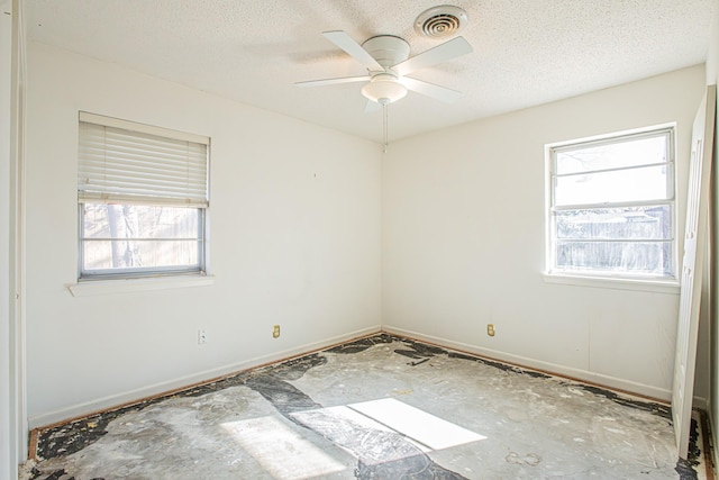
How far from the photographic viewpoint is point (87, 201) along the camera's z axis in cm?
254

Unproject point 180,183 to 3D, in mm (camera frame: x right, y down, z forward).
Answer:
(-1486, -466, 3016)

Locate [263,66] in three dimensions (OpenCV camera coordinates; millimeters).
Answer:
(-699, -1259, 2646)

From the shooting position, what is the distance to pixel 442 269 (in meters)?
4.11

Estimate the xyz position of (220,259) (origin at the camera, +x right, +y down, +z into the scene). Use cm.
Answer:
(-122, 17, 321)

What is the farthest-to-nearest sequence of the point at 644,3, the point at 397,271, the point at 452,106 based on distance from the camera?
1. the point at 397,271
2. the point at 452,106
3. the point at 644,3

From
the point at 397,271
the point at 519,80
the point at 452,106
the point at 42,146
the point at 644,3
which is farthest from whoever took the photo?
the point at 397,271

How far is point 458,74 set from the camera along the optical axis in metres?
2.76

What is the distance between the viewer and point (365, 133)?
4273 millimetres

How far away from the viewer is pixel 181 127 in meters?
2.97

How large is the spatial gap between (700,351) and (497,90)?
243 cm

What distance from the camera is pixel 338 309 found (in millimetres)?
4230

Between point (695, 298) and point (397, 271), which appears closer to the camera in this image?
point (695, 298)

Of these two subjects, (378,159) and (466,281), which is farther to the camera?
(378,159)

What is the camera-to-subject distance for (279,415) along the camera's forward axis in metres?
2.51

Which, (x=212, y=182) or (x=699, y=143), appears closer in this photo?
(x=699, y=143)

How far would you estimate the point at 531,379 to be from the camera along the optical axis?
3121mm

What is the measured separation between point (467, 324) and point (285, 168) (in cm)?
251

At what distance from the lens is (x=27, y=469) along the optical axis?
190cm

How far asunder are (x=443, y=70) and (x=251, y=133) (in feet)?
5.93

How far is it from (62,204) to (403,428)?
8.85 feet

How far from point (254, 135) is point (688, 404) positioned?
3.70 meters

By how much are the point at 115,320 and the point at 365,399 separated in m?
1.93
